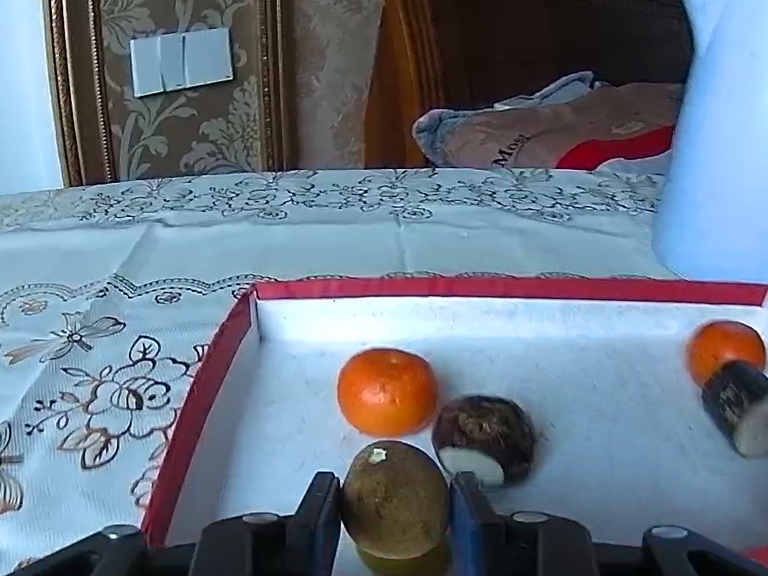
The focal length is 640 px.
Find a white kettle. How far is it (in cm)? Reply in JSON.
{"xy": [759, 191], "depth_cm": 38.0}
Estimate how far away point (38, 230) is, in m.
0.505
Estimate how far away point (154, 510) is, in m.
0.198
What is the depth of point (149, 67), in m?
0.852
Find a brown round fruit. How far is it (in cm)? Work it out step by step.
Location: (393, 512)
Opposite edges: (394, 440), (394, 558)
Span in pixels = 558 - 440 = 118 px
True span ≈ 2.9 cm
Distance from the camera = focal length * true span / span in pixels = 640 * 2.9 / 118 = 15.7 cm
